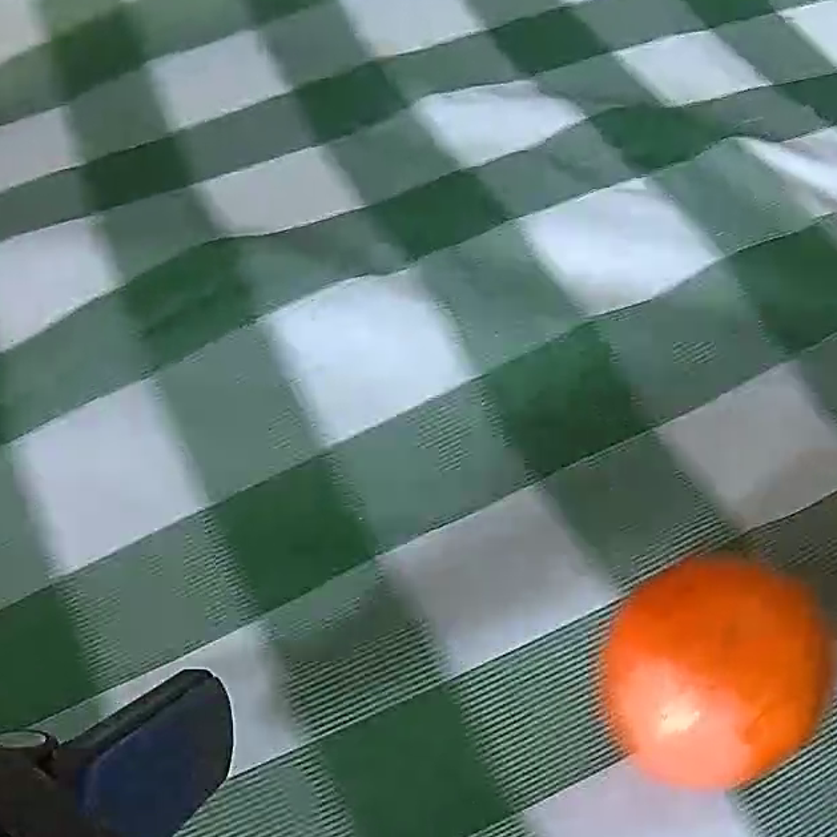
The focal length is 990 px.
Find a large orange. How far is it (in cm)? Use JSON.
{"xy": [717, 656], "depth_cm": 14.4}
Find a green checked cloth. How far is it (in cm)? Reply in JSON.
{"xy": [281, 121], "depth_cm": 24.2}
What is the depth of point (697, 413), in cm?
19.7
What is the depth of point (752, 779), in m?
0.149
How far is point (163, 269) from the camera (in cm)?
20.9
